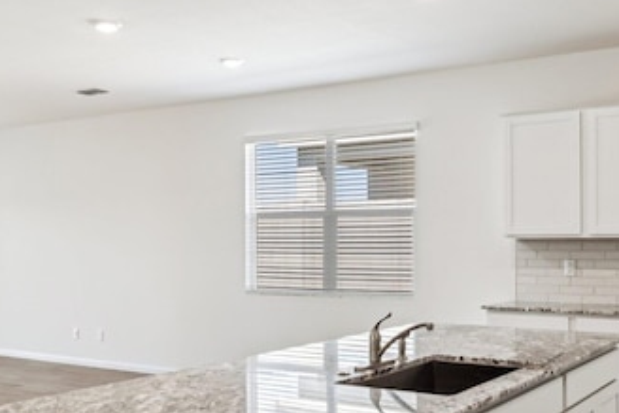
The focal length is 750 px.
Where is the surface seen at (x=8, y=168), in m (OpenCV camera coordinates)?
(-3.61, -0.45, 9.11)

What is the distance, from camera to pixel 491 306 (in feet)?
16.9

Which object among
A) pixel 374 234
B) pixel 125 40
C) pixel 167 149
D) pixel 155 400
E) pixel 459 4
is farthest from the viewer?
pixel 167 149

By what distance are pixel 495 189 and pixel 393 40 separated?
1.45 metres

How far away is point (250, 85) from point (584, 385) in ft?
14.4

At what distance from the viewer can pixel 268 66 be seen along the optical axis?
5.93 meters

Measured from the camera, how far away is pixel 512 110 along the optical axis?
5704 mm

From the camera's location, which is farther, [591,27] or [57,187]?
[57,187]

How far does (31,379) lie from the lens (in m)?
7.39

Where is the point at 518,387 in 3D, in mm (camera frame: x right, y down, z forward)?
(664, 577, 2356)

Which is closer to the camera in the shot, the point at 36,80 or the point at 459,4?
the point at 459,4

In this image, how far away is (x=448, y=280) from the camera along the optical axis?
19.6 ft

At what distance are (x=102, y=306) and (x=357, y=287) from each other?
10.4 feet

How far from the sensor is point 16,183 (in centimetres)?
903

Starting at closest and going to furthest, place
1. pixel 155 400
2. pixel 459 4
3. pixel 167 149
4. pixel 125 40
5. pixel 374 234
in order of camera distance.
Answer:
1. pixel 155 400
2. pixel 459 4
3. pixel 125 40
4. pixel 374 234
5. pixel 167 149

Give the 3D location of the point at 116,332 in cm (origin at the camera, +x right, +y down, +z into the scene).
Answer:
(-206, 135, 802)

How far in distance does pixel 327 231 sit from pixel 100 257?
9.42ft

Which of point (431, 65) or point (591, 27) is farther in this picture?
point (431, 65)

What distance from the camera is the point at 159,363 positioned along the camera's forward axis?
765cm

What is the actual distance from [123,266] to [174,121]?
5.40 ft

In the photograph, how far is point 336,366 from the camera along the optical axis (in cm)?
274

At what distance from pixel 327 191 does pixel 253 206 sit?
0.82 m

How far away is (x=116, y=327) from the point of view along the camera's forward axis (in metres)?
8.01
